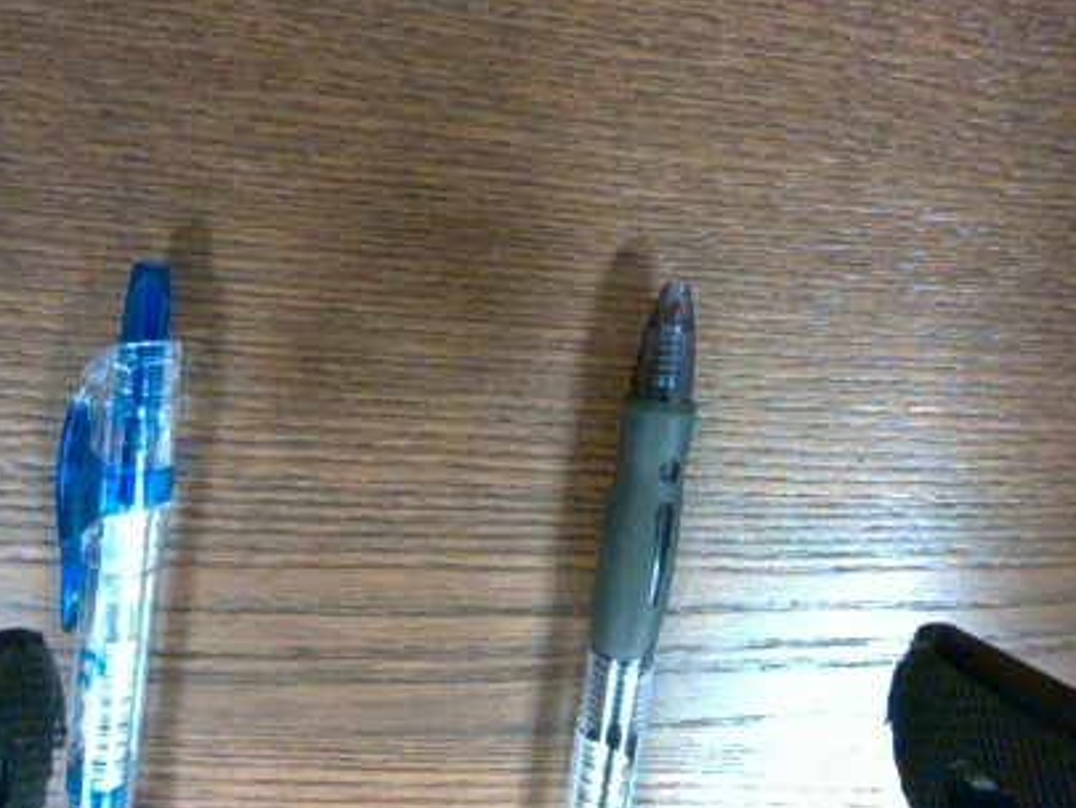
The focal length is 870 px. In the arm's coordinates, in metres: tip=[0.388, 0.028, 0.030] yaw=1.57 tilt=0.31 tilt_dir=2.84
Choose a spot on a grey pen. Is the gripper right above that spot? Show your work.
Grey pen: at (657, 421)
Spot straight below the gripper: (460, 544)
Error right in the picture ≈ 0.028 m
Error up in the picture ≈ 0.022 m
Picture right, in the arm's axes = (cos(yaw), sin(yaw)) = (cos(1.57), sin(1.57)) = (0.001, 1.000)
Picture up, in the arm's axes = (-sin(yaw), cos(yaw)) = (-1.000, 0.001)
Move = error right * picture right + error up * picture up = 0.028 * (0.001, 1.000) + 0.022 * (-1.000, 0.001) = (-0.022, 0.028) m
Goal = tip + move = (0.388, 0.028) + (-0.022, 0.028) = (0.366, 0.056) m
Length of the move = sqrt((-0.022)^2 + 0.028^2) = 0.036 m
Lined up (within 0.02 m)? 0.036 >= 0.02, so no
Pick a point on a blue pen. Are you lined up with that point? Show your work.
Blue pen: at (120, 423)
Spot straight below the gripper: (460, 544)
Error right in the picture ≈ -0.047 m
Error up in the picture ≈ 0.022 m
Picture right, in the arm's axes = (cos(yaw), sin(yaw)) = (cos(1.57), sin(1.57)) = (0.001, 1.000)
Picture up, in the arm's axes = (-sin(yaw), cos(yaw)) = (-1.000, 0.001)
Move = error right * picture right + error up * picture up = -0.047 * (0.001, 1.000) + 0.022 * (-1.000, 0.001) = (-0.022, -0.047) m
Goal = tip + move = (0.388, 0.028) + (-0.022, -0.047) = (0.366, -0.019) m
Length of the move = sqrt((-0.022)^2 + (-0.047)^2) = 0.052 m
Lined up (within 0.02 m)? 0.052 >= 0.02, so no
